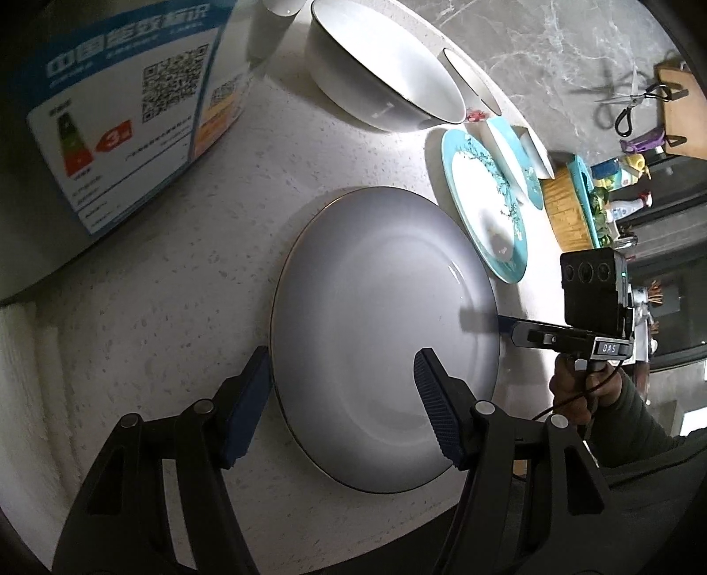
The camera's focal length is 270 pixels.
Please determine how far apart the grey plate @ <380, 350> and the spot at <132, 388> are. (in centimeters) approx. 14.0 centimetres
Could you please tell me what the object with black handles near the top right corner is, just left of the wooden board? It is a pair of scissors.
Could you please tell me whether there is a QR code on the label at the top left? Yes, there is a QR code on the label.
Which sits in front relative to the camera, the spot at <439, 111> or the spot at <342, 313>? the spot at <342, 313>
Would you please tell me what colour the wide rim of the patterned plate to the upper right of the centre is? The wide rim of the patterned plate is turquoise.
